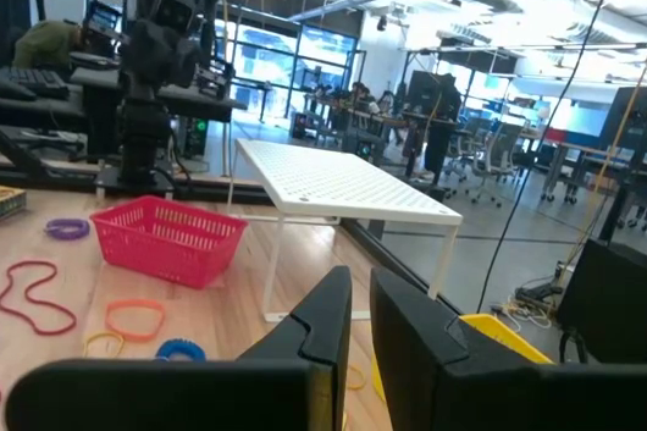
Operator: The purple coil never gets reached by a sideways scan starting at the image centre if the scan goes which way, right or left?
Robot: Right.
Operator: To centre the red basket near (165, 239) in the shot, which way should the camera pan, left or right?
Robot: Left.
